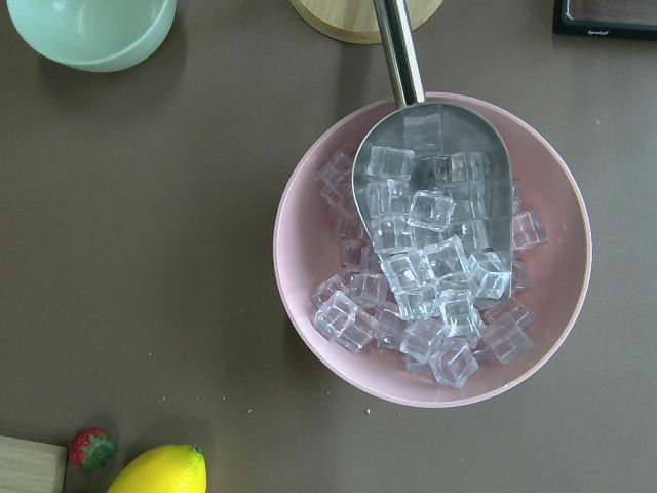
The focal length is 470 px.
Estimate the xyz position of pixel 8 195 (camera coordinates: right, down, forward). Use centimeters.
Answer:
(-28.6, -4.4, 42.2)

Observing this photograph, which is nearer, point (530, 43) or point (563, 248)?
point (563, 248)

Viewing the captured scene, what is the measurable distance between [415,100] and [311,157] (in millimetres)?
74

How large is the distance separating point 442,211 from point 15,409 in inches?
15.50

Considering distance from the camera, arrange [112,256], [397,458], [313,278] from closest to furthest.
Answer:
[313,278]
[397,458]
[112,256]

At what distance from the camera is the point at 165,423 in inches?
15.71

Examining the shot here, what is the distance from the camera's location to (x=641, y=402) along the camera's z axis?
37.9 cm

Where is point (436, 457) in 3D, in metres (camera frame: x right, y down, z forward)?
(0.087, 0.172, 0.385)

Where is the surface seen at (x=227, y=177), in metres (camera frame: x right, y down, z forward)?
(-0.089, -0.059, 0.411)

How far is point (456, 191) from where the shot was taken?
309 millimetres

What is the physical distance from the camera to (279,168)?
0.409 meters

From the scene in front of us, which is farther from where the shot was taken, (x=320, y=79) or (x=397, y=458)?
(x=320, y=79)

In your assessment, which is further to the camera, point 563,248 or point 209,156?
point 209,156

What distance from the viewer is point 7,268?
1.368ft

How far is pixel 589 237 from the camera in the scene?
294 mm

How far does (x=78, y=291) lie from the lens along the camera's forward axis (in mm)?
412

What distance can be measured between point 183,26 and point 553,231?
354 mm

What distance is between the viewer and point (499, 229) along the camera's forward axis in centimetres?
30.6

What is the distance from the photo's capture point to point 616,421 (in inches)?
14.90

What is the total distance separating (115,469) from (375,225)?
0.995 ft

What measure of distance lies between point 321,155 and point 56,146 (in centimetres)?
26.0

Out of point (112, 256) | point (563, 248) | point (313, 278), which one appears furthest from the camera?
point (112, 256)

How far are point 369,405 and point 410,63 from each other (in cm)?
26.4
